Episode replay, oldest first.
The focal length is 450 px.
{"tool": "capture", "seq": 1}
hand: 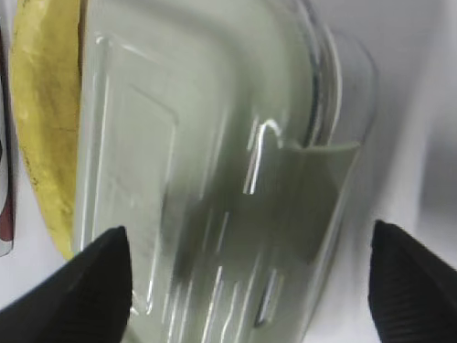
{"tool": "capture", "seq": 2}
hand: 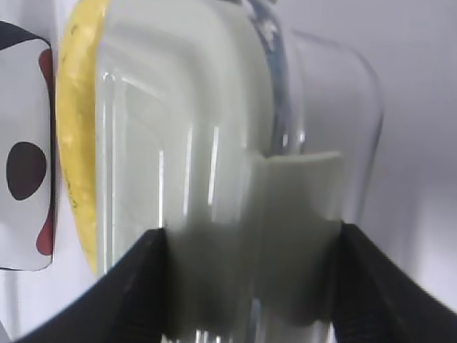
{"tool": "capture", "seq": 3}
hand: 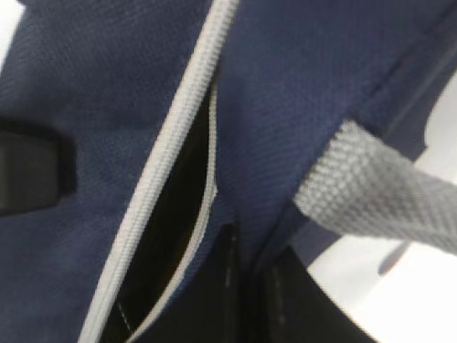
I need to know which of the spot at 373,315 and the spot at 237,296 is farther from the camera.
The spot at 373,315.

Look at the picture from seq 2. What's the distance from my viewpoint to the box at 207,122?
Around 9.7 cm.

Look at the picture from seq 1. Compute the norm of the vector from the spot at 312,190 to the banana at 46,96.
Around 21.7 cm.

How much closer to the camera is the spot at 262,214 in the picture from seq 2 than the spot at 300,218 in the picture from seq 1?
2.5 cm.

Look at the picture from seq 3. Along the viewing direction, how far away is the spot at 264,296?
Around 8.7 cm.

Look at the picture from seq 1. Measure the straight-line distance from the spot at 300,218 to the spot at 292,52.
Around 4.3 cm.

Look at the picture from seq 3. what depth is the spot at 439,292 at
Around 30.7 cm.

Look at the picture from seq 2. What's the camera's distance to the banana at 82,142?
Around 28.3 cm.

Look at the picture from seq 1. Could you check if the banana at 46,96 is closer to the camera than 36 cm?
Yep.

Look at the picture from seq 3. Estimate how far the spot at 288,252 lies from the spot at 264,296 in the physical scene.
Around 1.5 cm.

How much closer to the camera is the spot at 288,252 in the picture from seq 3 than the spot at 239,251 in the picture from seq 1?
2.2 cm.

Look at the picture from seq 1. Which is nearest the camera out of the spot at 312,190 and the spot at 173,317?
The spot at 312,190.

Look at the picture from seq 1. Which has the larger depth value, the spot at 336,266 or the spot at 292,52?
The spot at 336,266.

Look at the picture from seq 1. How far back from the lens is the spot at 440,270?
Around 9.0 cm.

